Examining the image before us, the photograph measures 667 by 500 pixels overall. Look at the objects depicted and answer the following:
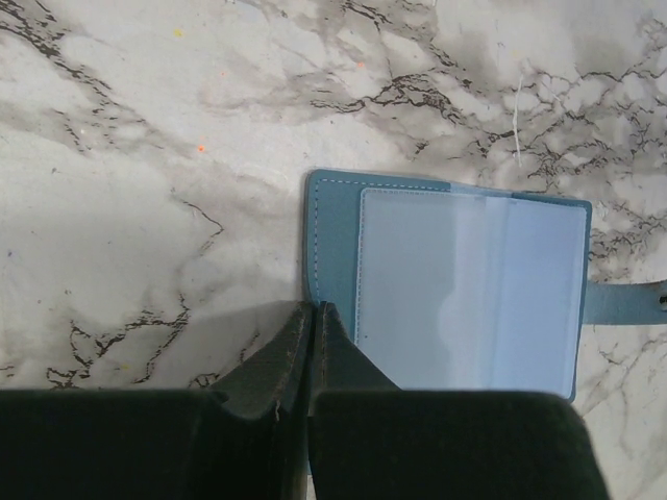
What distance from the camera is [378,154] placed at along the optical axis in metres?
0.16

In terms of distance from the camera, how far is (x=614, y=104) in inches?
9.41

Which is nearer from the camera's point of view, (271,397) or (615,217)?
(271,397)

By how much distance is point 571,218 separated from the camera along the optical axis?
22.5 centimetres

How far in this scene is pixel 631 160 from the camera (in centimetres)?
25.1

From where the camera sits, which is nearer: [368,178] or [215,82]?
[215,82]

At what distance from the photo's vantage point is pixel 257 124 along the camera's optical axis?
0.14 m

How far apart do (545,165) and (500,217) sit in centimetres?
4.0

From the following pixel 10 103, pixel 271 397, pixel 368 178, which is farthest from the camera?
pixel 368 178

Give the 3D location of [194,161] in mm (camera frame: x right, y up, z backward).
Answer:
(-40, 26, -131)

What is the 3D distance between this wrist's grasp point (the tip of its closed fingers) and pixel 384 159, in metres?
0.06

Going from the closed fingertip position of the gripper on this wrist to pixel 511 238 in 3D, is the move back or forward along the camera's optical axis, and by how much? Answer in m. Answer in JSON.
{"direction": "forward", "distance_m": 0.054}

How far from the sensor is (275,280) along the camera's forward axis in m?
0.15

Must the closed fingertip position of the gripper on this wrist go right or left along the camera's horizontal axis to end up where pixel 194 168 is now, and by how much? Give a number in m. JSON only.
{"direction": "left", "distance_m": 0.035}

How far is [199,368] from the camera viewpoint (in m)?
0.14

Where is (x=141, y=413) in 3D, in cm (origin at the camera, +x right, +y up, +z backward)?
(-1.4, -1.2, -3.3)

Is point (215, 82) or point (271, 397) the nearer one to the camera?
point (271, 397)

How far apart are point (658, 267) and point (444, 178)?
0.623ft

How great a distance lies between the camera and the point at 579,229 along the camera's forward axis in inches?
9.03

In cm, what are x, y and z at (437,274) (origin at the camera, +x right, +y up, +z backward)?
(4.2, -1.0, -18.2)

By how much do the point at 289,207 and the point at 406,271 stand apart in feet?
0.18

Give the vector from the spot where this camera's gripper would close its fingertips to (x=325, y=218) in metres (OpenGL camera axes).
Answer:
(0.003, 0.031, -0.005)

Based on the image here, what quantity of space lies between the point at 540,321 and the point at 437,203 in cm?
8.9

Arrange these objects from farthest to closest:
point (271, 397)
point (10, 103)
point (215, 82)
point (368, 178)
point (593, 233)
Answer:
1. point (593, 233)
2. point (368, 178)
3. point (215, 82)
4. point (10, 103)
5. point (271, 397)

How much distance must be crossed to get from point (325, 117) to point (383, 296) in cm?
6.8

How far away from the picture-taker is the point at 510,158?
20.0 cm

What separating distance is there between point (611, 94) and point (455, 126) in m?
0.12
